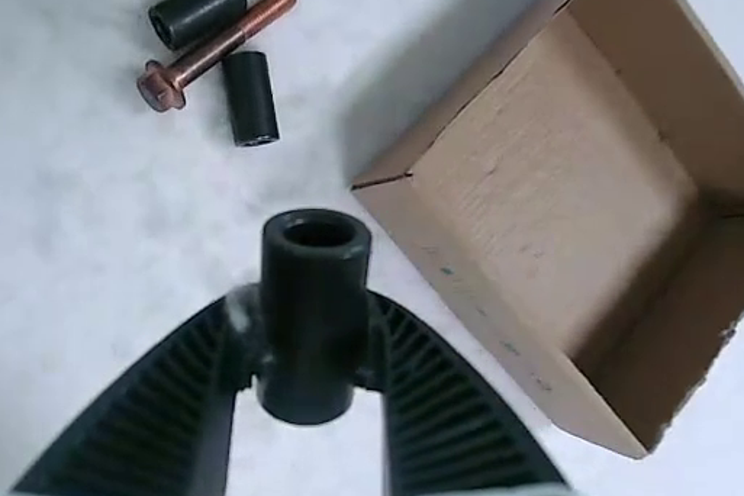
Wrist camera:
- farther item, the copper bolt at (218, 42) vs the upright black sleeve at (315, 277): The copper bolt
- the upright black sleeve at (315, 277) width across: 2.0 cm
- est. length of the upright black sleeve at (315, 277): 4.1 cm
